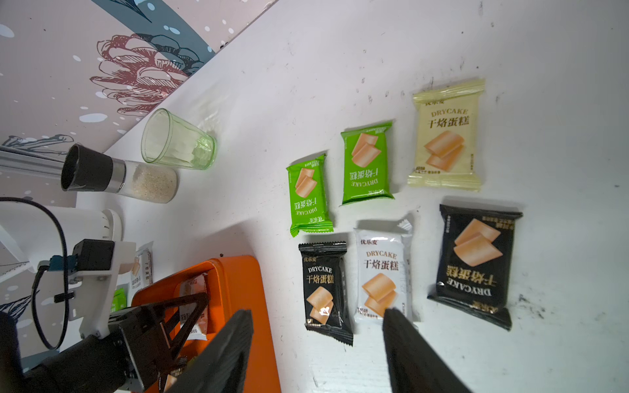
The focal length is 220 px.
does the gripper's pointing line pass within 0.05 m of the green cookie packet located at (309, 206)
True or false?
true
the move, not forward, that aims the claw at the pale yellow packet located at (446, 107)?
right 0.114 m and up 0.065 m
Tell me the gap between the fingertips and the orange tray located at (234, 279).
0.177 m
How far forward, along the gripper's axis, is the black cookie packet located at (477, 246) from the tips of the jaws?
0.072 m
How far left/right must the TCP travel to sit in line with the black cookie packet located at (477, 246)?
right 0.123 m
If I'm looking through this camera, how far away is the pale yellow packet located at (446, 107)?
0.193 m
